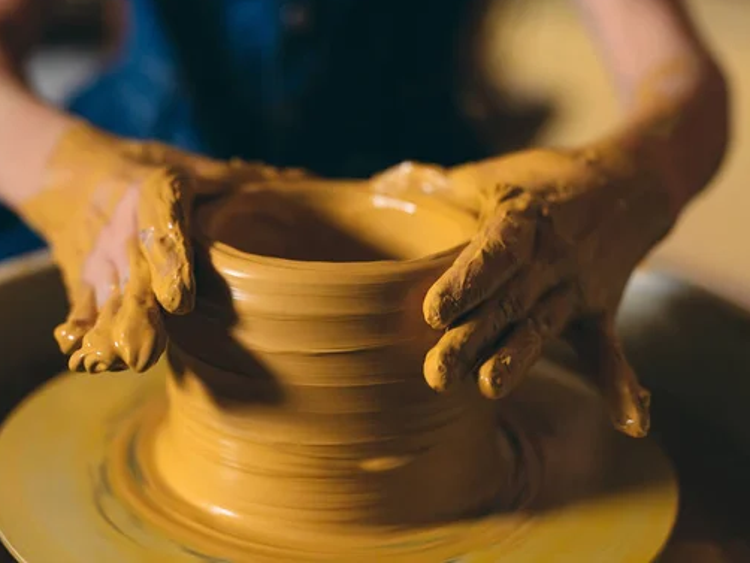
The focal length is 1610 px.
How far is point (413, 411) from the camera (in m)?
0.731
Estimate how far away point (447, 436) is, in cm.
74.7
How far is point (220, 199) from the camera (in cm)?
79.3
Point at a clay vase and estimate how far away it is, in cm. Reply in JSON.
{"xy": [321, 369], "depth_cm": 71.4}
